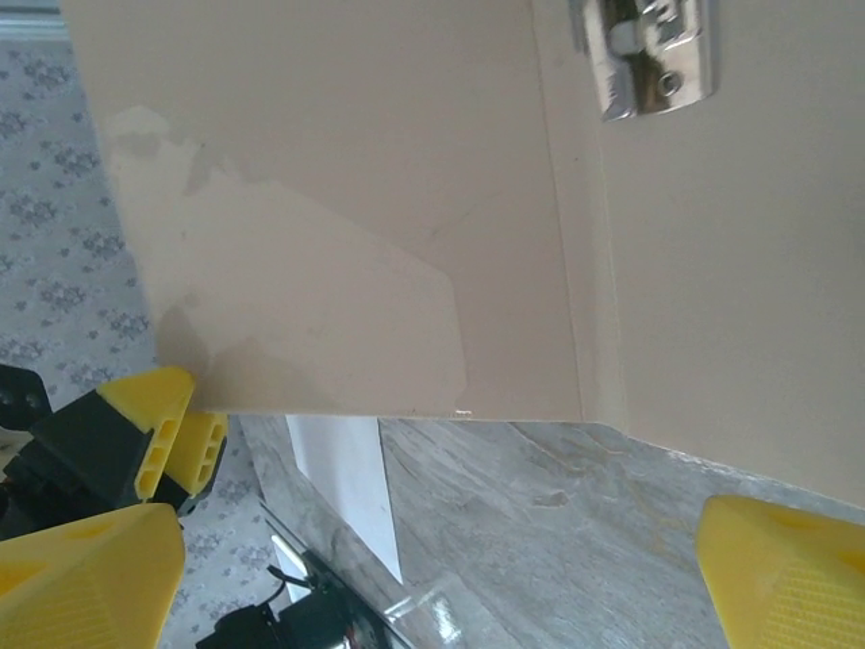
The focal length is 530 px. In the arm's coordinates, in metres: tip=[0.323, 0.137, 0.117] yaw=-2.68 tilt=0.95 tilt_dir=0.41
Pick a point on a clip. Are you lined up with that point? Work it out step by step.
Clip: pixel (648, 56)
Going straight down, the gripper lands at: (732, 364)
Gap right in the picture ~ -0.032 m
Gap up in the picture ~ 0.080 m
Picture right, in the arm's axes = (cos(yaw), sin(yaw)) = (cos(-2.68), sin(-2.68)) = (-0.895, -0.445)
Picture up, in the arm's axes = (-sin(yaw), cos(yaw)) = (0.445, -0.895)
Move = gap right * picture right + gap up * picture up = -0.032 * (-0.895, -0.445) + 0.080 * (0.445, -0.895) = (0.064, -0.057) m
Goal = tip + move = (0.323, 0.137) + (0.064, -0.057) = (0.387, 0.080) m
Distance to move = sqrt(0.064**2 + (-0.057)**2) = 0.086 m
Lined up (within 0.02 m)? 0.086 >= 0.02, so no
